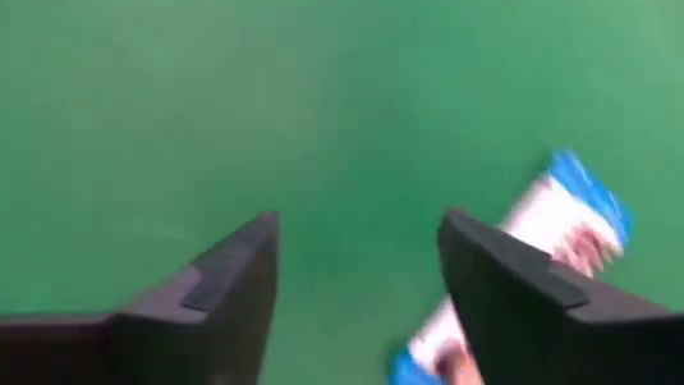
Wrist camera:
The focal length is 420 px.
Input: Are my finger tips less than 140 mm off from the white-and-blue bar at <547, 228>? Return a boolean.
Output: True
